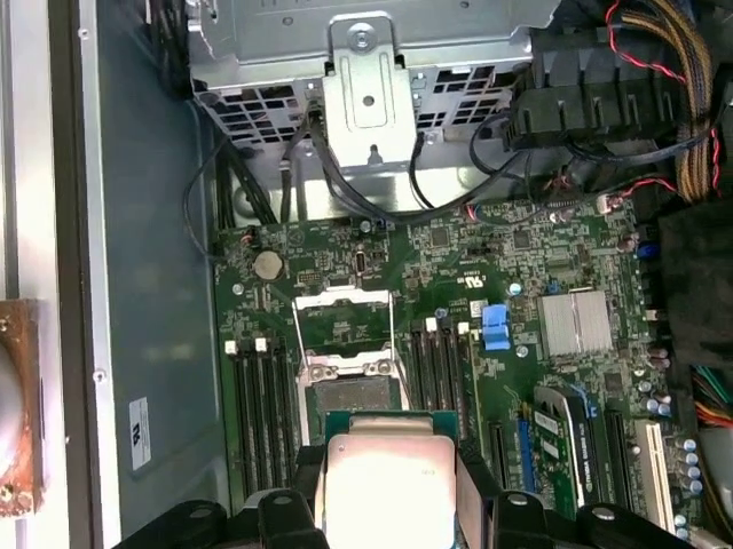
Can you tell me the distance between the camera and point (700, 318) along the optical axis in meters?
0.265

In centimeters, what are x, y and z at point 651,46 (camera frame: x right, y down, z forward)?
(16.1, -13.1, 25.2)

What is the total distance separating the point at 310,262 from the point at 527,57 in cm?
18.6

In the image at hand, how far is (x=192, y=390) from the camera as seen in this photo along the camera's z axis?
0.895 ft

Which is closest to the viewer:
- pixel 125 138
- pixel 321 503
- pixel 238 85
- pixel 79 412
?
pixel 321 503

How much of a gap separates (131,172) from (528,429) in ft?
0.916

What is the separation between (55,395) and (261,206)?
0.691 ft

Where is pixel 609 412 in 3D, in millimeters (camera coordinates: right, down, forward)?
(169, 91, 309)

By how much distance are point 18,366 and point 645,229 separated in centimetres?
46.0

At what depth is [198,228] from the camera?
1.007 ft

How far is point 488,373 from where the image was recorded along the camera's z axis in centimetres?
31.6

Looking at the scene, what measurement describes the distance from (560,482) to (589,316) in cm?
11.2

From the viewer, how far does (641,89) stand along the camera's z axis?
0.840ft

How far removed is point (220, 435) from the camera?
30.8 centimetres

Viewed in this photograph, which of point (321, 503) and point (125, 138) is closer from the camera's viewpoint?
point (321, 503)

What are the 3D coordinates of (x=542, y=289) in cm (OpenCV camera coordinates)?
(12.6, 0.8, 32.0)

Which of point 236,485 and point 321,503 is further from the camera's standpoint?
point 236,485

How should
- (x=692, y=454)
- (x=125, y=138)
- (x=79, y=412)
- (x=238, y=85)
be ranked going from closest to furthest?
1. (x=79, y=412)
2. (x=125, y=138)
3. (x=238, y=85)
4. (x=692, y=454)

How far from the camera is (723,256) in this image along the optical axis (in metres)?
0.246

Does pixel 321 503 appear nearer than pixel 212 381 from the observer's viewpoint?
Yes

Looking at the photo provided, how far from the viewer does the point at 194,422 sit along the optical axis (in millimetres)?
268

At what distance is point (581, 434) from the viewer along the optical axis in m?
0.245

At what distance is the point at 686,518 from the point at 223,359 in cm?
33.5
